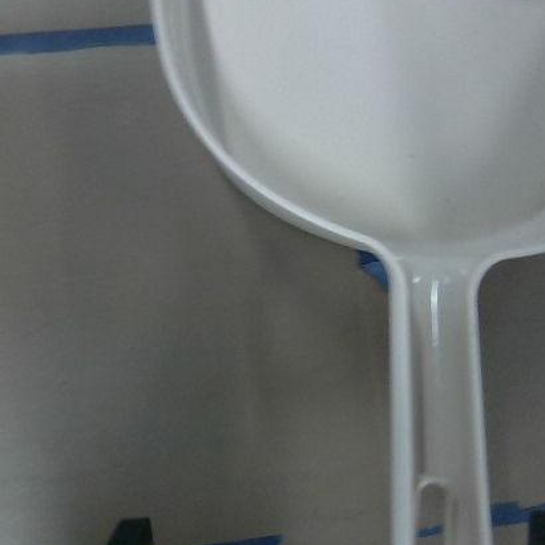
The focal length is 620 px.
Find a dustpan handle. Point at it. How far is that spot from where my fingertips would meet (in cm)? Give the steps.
Where the fingertips would meet: at (338, 527), depth ≈ 16.0 cm
Dustpan handle: at (436, 383), depth ≈ 21.2 cm
Ahead = object depth − fingertip depth = 21.2 − 16.0 = 5.2 cm
Right of the fingertips ≈ 3.8 cm
Down from the fingertips ≈ -3.1 cm
Total distance = √(ahead² + right² + down²) = √(5.2² + 3.8² + (-3.1)²) = 7.1 cm
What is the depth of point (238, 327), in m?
0.28
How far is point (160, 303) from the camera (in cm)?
27.8
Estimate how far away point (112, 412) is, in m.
0.27
